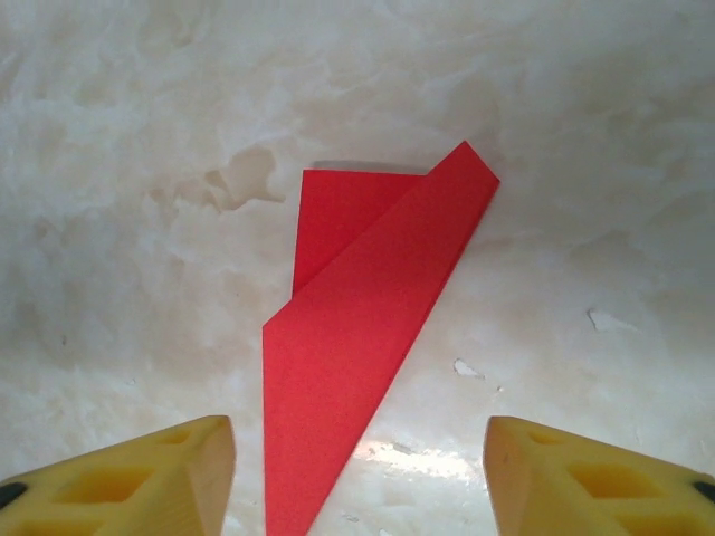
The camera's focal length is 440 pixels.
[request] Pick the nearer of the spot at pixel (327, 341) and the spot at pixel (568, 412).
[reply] the spot at pixel (568, 412)
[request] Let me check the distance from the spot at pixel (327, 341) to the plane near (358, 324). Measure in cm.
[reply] ~1.5 centimetres
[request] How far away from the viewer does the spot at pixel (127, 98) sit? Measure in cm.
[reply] ~22.9 centimetres
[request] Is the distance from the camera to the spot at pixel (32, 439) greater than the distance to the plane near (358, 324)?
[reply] yes
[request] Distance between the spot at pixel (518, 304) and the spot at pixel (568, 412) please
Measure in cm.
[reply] ~4.2 centimetres
